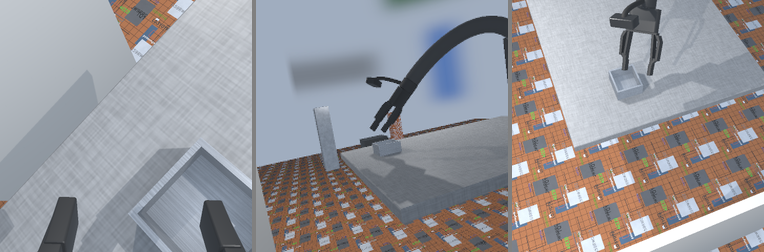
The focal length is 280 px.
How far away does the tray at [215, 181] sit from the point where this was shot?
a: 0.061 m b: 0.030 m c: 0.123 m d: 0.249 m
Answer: d
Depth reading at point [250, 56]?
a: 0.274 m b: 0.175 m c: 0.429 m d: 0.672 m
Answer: a
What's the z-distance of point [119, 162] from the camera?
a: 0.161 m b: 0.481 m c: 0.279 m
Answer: c
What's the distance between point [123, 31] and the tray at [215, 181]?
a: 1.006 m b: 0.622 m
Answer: a
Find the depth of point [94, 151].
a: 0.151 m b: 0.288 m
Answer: b
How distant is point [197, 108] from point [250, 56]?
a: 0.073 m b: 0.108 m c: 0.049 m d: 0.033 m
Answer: a
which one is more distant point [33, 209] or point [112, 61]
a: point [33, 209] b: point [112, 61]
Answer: b
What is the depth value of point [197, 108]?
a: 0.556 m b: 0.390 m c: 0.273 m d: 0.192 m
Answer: c
